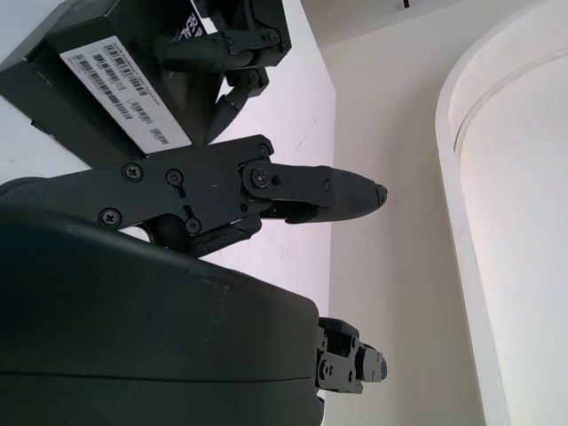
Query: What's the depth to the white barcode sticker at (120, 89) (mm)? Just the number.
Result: 212
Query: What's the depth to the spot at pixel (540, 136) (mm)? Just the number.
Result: 691
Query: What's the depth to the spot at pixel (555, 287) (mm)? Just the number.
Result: 560
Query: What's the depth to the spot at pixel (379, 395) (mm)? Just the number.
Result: 595
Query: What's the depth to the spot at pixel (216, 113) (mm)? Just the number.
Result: 285
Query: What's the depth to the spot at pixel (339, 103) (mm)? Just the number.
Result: 948
